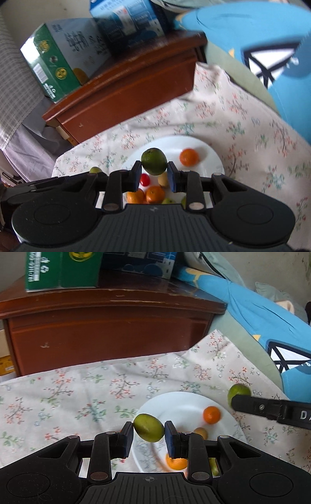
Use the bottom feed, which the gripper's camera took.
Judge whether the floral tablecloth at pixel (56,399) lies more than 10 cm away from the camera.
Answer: yep
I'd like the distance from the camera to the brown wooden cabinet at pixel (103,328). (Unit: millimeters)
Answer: approximately 293 mm
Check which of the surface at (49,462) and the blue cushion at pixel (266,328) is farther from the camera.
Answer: the blue cushion at pixel (266,328)
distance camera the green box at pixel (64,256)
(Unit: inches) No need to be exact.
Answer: approximately 7 in
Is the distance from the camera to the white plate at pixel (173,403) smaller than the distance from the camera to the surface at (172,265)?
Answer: yep
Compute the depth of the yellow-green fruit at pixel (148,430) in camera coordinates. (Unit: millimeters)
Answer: approximately 141 mm
